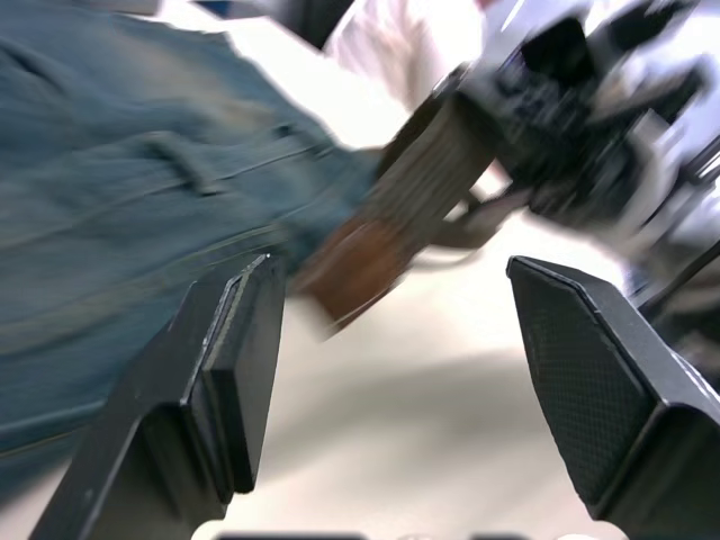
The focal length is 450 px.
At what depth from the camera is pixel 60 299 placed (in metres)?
0.178

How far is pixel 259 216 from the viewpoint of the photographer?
260 mm

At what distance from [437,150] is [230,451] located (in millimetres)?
137

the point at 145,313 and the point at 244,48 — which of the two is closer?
the point at 145,313

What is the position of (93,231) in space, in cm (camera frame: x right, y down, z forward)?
(-12.4, -1.7, 20.9)

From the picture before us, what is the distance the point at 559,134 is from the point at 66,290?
8.10 inches

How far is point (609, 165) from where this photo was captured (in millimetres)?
190

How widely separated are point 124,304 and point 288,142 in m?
0.194

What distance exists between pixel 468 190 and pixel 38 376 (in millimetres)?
173

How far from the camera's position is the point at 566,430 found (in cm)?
7.3

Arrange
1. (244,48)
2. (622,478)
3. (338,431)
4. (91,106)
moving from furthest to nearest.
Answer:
(244,48)
(91,106)
(338,431)
(622,478)

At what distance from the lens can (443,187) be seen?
0.173 meters

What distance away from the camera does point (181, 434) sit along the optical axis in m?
0.055

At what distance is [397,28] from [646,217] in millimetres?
754

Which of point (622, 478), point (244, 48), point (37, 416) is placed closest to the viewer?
point (622, 478)

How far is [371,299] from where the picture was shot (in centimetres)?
16.3

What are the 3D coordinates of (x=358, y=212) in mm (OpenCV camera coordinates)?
(0, -21, 171)

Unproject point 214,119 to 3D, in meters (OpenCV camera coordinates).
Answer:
(-0.103, -0.106, 0.321)

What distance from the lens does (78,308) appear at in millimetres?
179

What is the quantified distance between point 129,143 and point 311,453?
0.204m

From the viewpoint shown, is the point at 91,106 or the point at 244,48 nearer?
the point at 91,106

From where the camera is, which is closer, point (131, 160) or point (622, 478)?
point (622, 478)

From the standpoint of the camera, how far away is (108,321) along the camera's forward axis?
0.180 m
